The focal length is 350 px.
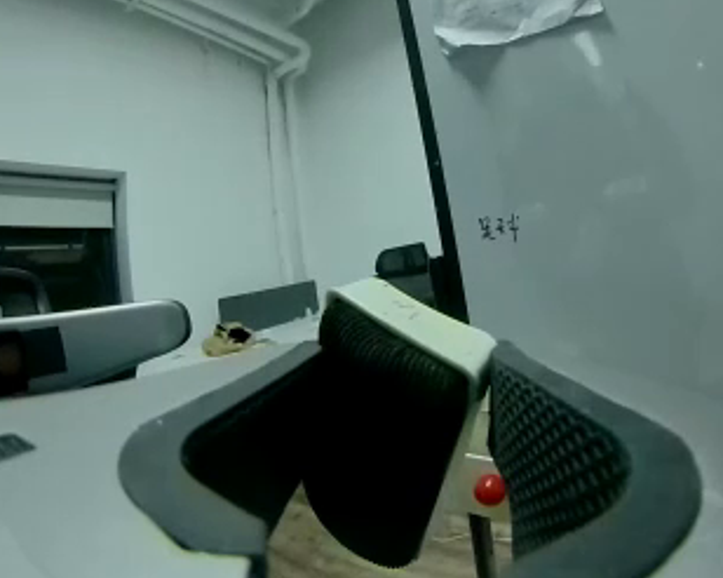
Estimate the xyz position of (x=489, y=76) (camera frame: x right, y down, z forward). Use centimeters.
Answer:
(14.7, -23.9, 34.0)

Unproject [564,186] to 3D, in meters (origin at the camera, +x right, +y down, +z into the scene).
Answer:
(0.210, -0.097, 0.320)

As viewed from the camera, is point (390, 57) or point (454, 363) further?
point (390, 57)

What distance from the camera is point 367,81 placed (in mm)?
2349

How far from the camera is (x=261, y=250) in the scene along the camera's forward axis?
262.7cm

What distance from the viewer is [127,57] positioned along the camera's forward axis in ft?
5.91

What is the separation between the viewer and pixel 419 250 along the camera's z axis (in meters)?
2.06

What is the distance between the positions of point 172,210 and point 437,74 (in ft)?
7.17

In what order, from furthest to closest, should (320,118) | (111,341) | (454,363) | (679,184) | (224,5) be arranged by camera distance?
(320,118), (224,5), (679,184), (111,341), (454,363)

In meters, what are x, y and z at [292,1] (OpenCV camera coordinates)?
(-0.676, -2.377, 2.361)

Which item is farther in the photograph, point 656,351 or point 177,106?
point 177,106

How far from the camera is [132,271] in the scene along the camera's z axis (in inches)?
76.59

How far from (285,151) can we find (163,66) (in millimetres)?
1137

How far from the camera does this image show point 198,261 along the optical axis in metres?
2.26

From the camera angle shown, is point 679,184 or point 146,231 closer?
point 679,184

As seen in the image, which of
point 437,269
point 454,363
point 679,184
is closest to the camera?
point 454,363

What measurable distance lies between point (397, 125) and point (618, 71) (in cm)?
222.3

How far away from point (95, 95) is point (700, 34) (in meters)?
2.63

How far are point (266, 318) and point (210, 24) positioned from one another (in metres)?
2.12

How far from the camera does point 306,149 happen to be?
2767mm

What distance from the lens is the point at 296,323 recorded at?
8.662ft

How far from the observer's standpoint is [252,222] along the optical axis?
257.3 cm

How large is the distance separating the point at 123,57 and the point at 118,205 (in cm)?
96.4
